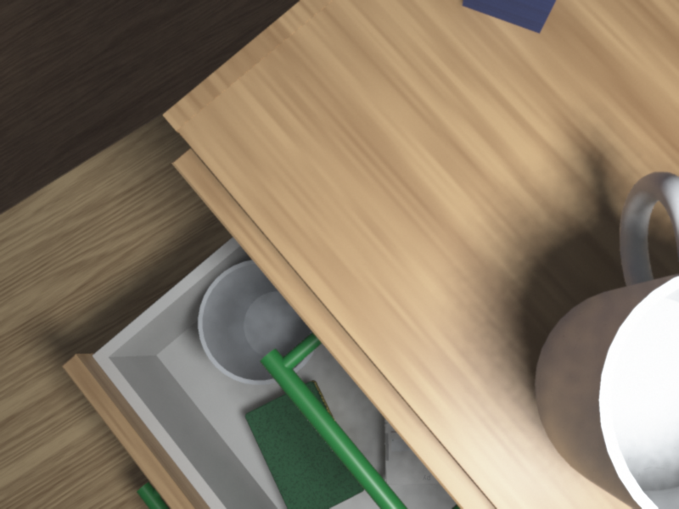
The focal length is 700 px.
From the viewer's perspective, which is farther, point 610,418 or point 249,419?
point 249,419

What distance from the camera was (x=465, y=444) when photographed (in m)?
0.284

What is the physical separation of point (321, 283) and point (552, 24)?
5.97 inches

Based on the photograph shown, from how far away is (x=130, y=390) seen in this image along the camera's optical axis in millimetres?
475

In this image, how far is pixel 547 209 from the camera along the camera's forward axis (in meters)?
0.295

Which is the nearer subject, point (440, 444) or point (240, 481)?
point (440, 444)

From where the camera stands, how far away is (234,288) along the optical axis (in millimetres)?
526

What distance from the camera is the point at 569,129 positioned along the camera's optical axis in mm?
299

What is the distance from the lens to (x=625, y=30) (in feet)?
0.994

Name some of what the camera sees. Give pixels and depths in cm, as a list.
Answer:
- cup (248, 324): 57.5 cm
- sponge (300, 455): 53.9 cm

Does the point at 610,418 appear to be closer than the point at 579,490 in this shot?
Yes

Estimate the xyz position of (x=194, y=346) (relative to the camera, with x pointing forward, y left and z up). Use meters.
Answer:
(0.580, 0.120, -0.076)

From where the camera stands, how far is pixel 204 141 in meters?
0.308

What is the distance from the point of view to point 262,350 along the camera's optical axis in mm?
572

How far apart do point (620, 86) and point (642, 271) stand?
0.087 m

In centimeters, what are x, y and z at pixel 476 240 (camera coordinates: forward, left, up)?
(29.5, -5.8, 0.6)

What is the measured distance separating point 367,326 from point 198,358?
31.8 cm

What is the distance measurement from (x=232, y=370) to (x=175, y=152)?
22.1 cm
